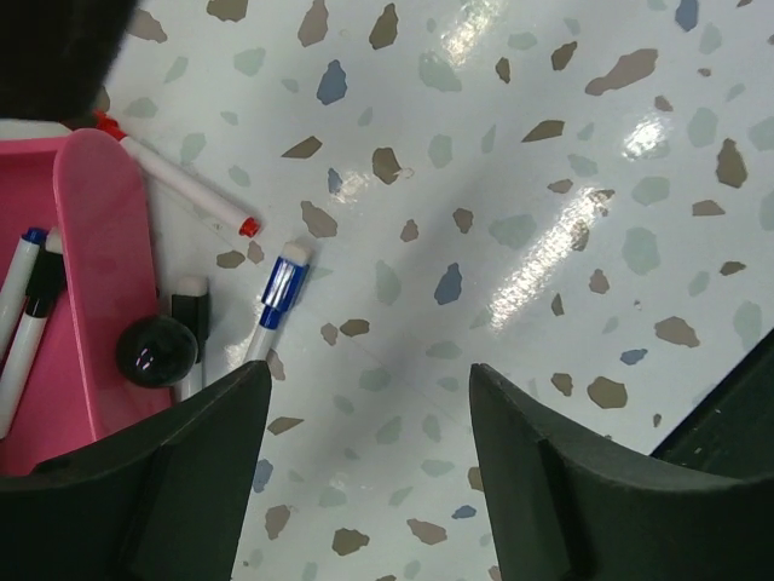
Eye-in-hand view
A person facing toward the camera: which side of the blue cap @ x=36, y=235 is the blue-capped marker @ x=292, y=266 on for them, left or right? Left.
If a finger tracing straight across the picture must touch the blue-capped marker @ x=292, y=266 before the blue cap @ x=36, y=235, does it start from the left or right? Right.
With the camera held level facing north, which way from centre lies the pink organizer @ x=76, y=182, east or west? West.
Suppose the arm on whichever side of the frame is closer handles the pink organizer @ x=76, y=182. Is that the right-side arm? No.
